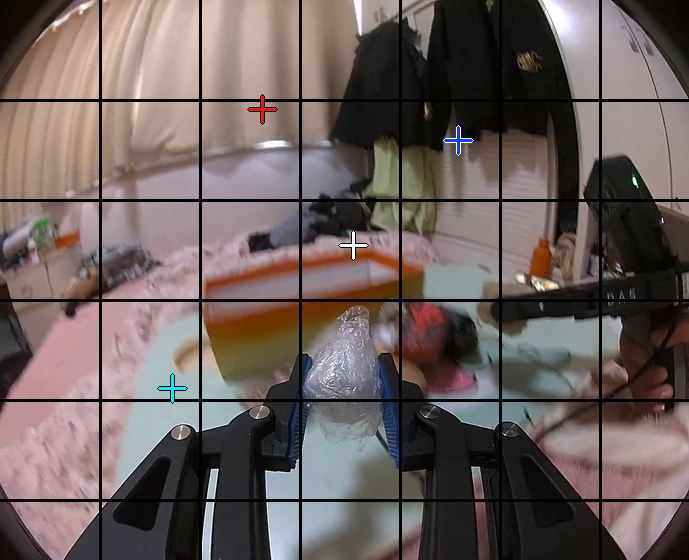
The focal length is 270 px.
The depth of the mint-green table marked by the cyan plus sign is 207 millimetres.
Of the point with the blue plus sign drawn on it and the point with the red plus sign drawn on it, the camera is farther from the point with the red plus sign drawn on it.
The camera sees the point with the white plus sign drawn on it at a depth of 860 millimetres.
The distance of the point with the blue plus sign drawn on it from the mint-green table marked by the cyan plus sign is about 1199 millimetres.
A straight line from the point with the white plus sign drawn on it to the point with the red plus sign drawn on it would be 981 millimetres long.
